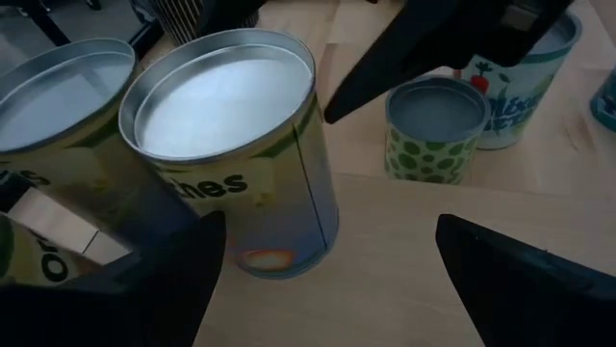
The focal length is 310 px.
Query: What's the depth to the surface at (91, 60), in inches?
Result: Depth: 5.3 inches.
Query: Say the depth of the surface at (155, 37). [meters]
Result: Maybe 0.429 meters.
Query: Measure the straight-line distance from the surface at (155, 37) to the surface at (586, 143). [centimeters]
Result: I get 49.6 centimeters.
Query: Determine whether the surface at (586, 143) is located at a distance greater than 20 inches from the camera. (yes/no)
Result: No
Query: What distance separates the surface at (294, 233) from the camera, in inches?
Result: About 5.1 inches from the camera.
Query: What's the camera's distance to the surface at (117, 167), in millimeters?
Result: 130 millimeters or so.
